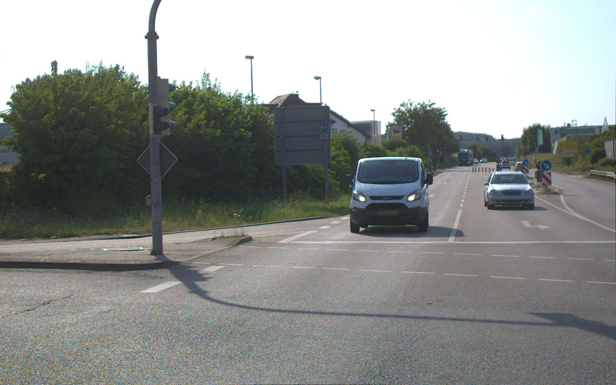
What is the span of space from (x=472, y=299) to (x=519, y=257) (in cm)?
683

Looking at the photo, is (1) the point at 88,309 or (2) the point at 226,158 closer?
(1) the point at 88,309

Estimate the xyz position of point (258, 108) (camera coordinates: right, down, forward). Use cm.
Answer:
(-224, -370, 5148)

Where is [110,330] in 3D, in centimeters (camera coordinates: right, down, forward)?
(-192, 139, 1083)

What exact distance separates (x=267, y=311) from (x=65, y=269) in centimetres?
691

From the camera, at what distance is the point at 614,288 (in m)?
14.6

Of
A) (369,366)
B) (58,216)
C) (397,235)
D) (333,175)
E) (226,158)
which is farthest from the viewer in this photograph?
(333,175)

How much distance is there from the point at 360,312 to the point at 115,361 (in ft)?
12.0

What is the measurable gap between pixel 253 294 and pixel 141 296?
1.43 meters

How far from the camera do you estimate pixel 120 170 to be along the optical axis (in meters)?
41.7

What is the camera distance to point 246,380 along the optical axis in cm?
820

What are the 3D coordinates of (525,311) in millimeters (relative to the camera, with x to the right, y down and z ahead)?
(2449, 1358, 12278)

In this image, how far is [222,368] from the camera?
8732 millimetres

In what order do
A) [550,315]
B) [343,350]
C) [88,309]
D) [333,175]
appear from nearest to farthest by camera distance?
[343,350]
[550,315]
[88,309]
[333,175]

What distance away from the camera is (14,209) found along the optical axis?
121 feet

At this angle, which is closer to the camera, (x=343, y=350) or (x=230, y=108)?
(x=343, y=350)

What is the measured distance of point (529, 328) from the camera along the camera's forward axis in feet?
36.1

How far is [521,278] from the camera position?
15.9 metres

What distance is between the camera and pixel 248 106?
164 ft

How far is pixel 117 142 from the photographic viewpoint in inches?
1565

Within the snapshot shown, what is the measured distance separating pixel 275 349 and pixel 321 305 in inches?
121

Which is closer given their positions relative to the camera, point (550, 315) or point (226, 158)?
point (550, 315)

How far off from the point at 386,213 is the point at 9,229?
1113 centimetres
